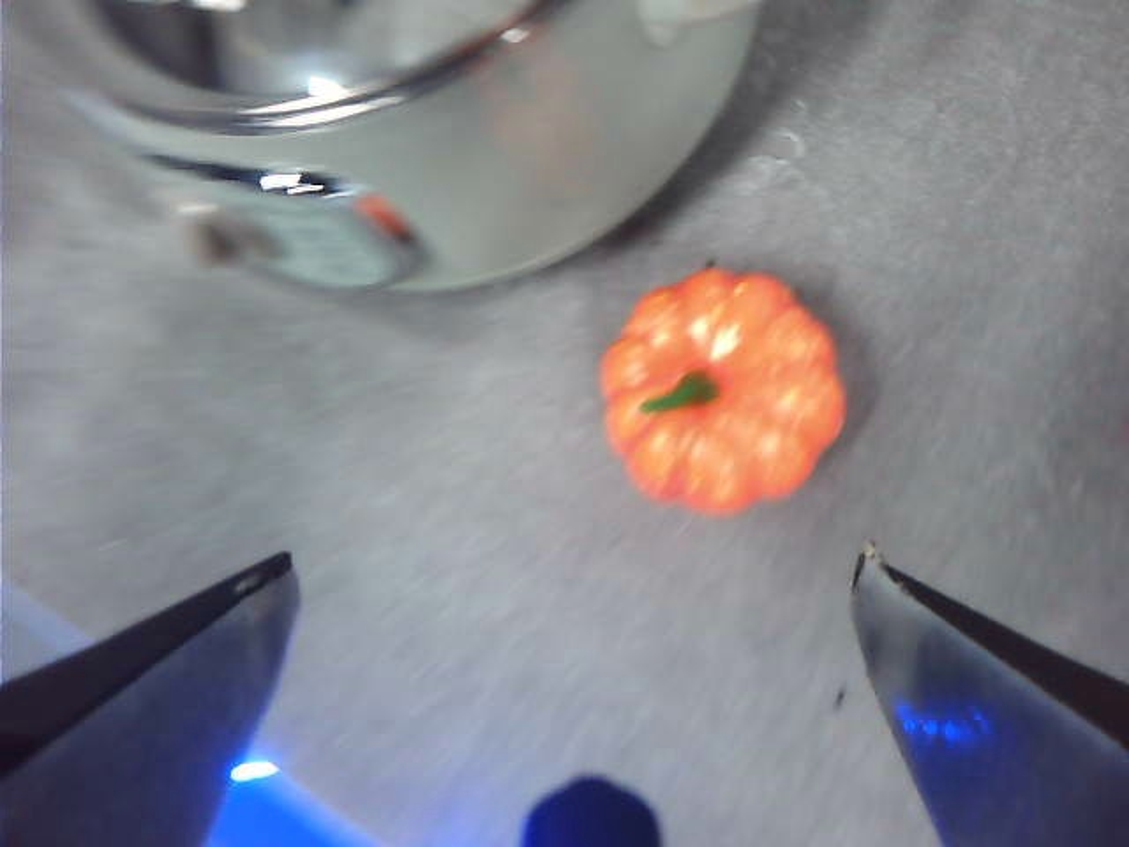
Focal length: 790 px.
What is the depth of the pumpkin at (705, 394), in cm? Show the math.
Physical size ≈ 8.0 cm
Edges: (605, 429), (837, 349)
Size in the image = √((837 - 605)² + (429 - 349)²) = 245 px
Distance from the camera = focal length × physical size / size in the image = 790 × 8.0 / 245 = 25.8 cm
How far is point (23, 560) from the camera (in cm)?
35.4
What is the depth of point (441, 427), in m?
0.327
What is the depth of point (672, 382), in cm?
26.1
